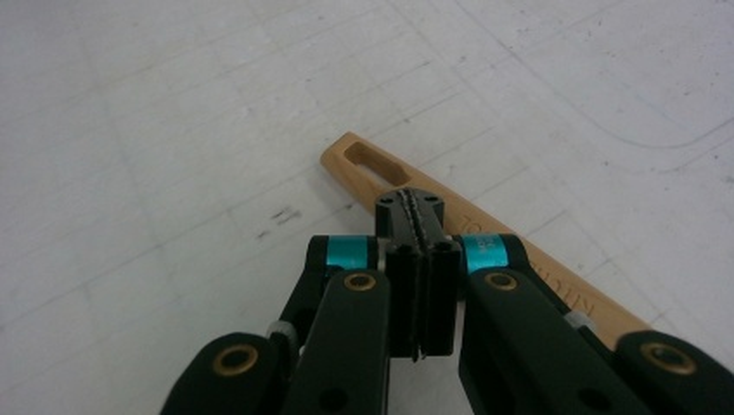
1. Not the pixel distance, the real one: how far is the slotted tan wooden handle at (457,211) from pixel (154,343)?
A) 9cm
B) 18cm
A
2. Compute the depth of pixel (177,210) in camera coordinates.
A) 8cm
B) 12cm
B
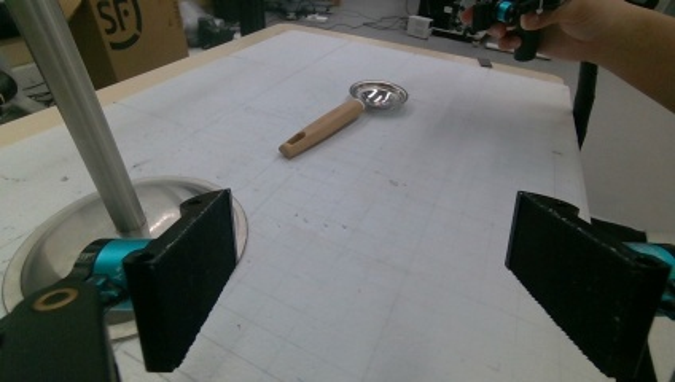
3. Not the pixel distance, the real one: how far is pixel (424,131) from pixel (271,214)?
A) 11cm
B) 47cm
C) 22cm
C
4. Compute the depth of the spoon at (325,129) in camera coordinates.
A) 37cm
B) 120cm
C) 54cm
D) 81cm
A
